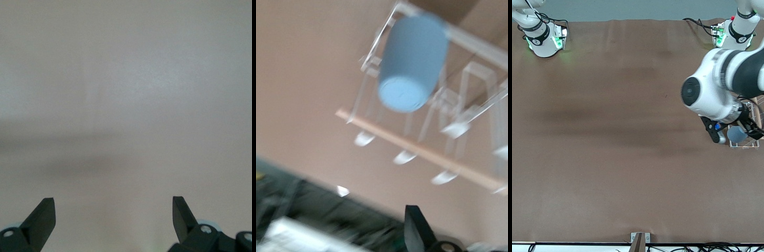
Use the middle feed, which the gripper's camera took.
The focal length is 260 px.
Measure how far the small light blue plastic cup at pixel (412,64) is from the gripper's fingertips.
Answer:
176 millimetres
